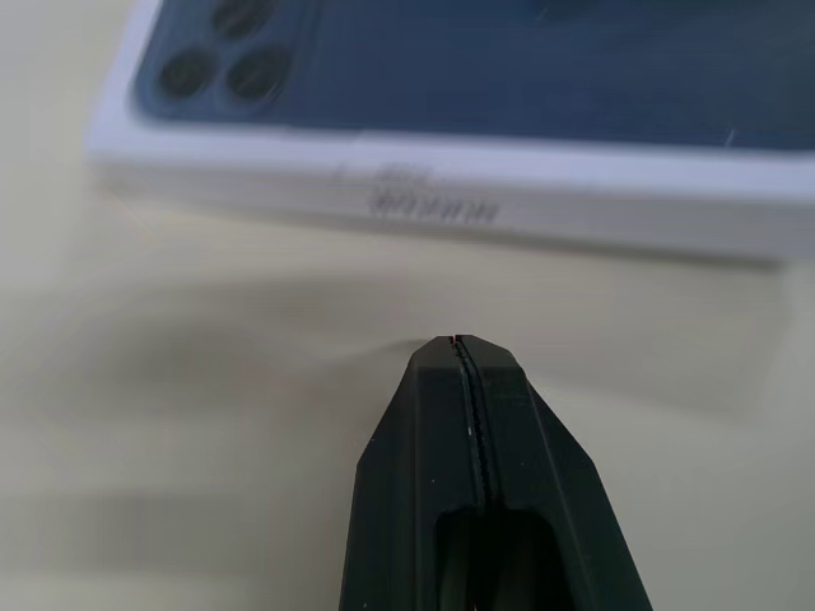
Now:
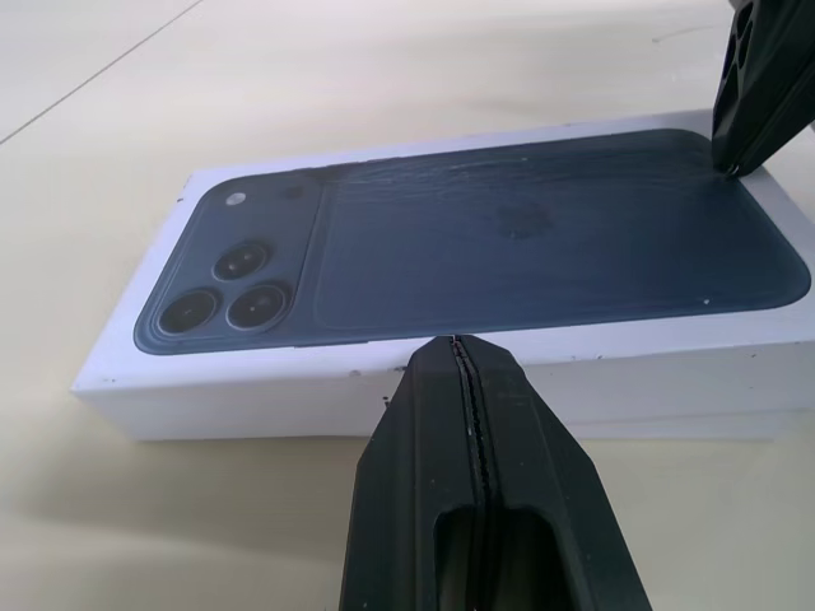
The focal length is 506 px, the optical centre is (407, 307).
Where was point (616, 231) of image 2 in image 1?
out of view
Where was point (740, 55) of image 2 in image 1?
out of view
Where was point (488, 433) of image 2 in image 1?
on the gripper
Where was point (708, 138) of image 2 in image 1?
out of view
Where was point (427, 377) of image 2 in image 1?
on the gripper
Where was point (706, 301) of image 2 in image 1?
moved
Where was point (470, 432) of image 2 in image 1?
on the gripper
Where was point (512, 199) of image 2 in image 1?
out of view
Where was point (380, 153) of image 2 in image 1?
out of view
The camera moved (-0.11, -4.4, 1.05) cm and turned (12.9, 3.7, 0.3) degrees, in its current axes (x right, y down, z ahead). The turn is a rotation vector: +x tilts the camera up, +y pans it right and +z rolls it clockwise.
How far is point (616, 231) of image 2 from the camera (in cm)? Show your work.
Match in image 1: out of view, so can't triangulate
Depth ≈ 12.0 cm
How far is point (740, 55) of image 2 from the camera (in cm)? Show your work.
Match in image 1: out of view, so can't triangulate
Depth ≈ 12.2 cm
